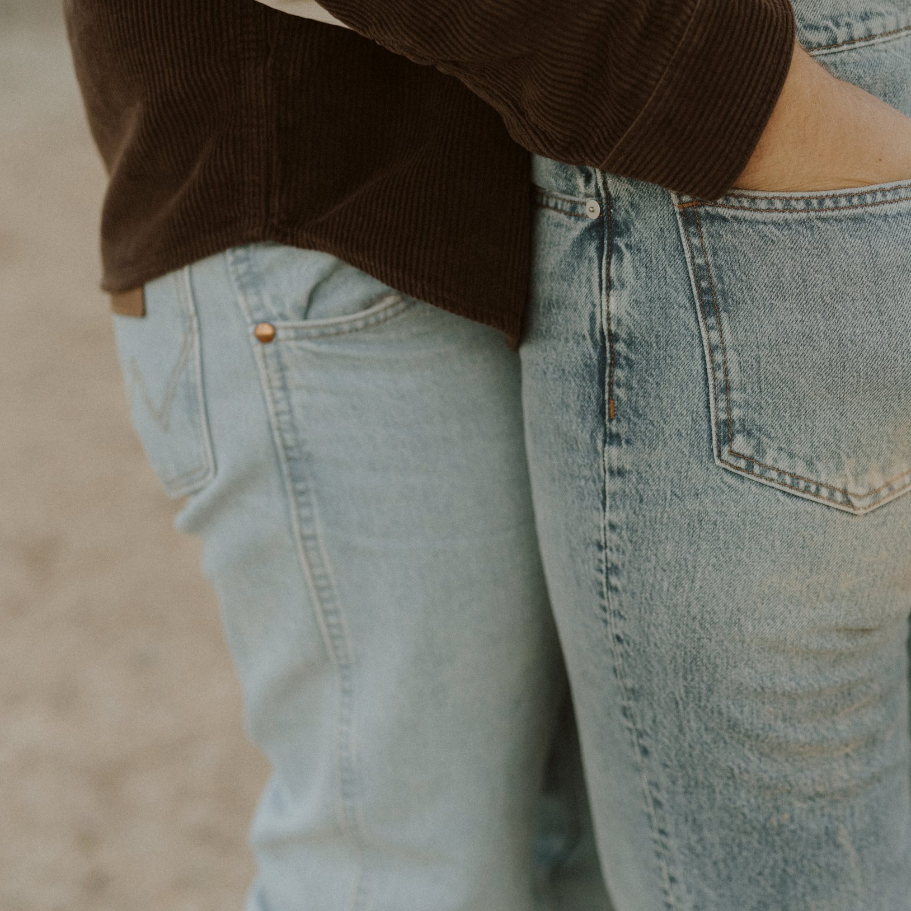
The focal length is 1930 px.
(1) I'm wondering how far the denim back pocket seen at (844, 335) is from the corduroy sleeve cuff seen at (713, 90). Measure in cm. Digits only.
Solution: 12.5
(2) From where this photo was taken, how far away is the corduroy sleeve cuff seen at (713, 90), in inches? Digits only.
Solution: 33.2
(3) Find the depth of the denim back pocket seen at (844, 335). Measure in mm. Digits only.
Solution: 874
